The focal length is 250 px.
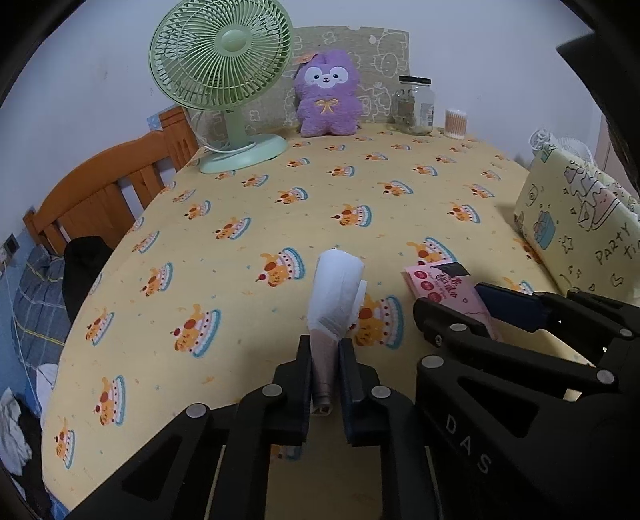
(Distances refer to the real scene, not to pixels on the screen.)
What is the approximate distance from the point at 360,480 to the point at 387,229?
188 millimetres

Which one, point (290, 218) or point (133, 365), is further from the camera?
point (290, 218)

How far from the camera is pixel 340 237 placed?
20.4cm

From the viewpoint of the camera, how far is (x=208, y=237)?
8.84 inches

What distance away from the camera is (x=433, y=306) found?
0.116 metres

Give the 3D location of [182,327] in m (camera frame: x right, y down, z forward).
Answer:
(-0.099, 0.033, 0.152)

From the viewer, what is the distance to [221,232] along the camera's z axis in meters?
0.227

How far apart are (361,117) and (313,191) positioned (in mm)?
425

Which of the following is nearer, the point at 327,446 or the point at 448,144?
the point at 327,446

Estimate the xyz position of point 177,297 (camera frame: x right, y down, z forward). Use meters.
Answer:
(-0.116, 0.014, 0.172)

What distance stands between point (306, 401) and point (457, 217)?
22.4 cm

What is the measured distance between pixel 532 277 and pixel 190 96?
0.443m

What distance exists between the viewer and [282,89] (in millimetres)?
455

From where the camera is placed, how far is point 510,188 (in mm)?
270

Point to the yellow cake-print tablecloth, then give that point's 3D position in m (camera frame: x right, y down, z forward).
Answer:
[279,232], at (-0.039, -0.043, 0.217)

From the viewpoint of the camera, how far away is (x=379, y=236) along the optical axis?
7.92 inches

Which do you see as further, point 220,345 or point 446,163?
point 446,163

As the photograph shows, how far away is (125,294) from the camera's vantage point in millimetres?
178
